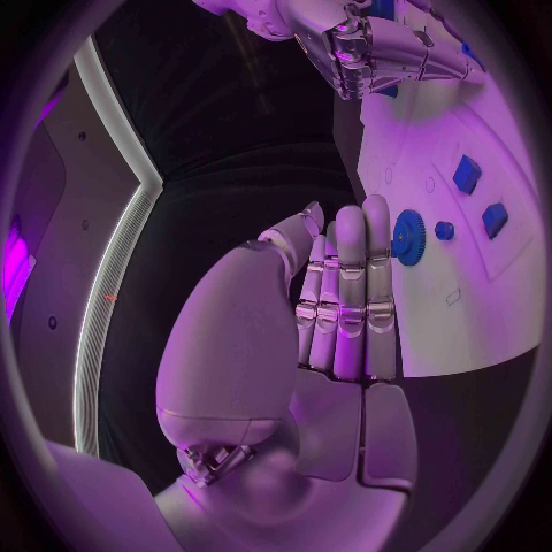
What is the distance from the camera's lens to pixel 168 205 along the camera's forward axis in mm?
1057

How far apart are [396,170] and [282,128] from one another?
865 millimetres

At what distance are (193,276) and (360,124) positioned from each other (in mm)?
872

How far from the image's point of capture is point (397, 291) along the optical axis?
213 millimetres

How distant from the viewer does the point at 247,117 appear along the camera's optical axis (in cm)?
77.9

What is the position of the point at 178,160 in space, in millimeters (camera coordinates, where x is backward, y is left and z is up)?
(-1099, 902, 832)

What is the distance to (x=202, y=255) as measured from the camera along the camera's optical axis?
79.3 cm

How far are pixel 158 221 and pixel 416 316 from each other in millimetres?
1530

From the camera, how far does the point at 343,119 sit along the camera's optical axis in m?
0.426

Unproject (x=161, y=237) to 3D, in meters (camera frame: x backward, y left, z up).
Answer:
(-0.960, 0.871, 0.225)

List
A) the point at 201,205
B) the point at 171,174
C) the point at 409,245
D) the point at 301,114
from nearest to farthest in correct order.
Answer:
1. the point at 409,245
2. the point at 301,114
3. the point at 201,205
4. the point at 171,174

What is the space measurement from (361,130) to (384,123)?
0.146 metres

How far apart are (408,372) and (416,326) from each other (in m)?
0.058

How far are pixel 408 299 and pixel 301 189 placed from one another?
0.689 meters

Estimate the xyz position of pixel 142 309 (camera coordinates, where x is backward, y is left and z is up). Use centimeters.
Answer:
(-81.9, 93.7, -19.1)

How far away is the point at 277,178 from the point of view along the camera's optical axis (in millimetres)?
804

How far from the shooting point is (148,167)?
107.0 centimetres

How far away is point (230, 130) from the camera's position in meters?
0.857

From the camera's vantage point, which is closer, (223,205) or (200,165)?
(223,205)

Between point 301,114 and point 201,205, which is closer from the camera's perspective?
point 301,114

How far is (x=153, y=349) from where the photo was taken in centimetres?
72.8

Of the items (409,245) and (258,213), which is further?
(258,213)

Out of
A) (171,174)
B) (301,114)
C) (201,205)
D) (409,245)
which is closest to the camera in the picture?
(409,245)
